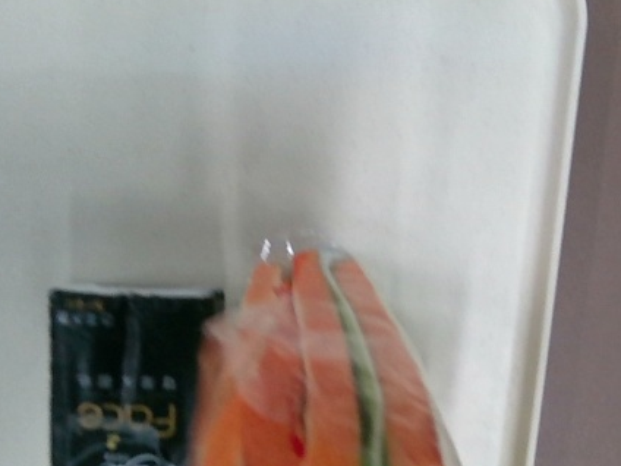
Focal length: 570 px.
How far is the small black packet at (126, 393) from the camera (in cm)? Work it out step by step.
Actual span: about 4.7 cm
Endpoints: (51, 394), (196, 393)
Span in the image = sqrt((196 - 51)^2 + (394 - 393)^2) = 145 px
Distance = focal length * actual span / span in the image = 570 * 4.7 / 145 = 18.5 cm
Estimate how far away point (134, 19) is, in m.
0.195
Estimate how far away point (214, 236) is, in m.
0.204
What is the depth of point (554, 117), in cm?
21.2
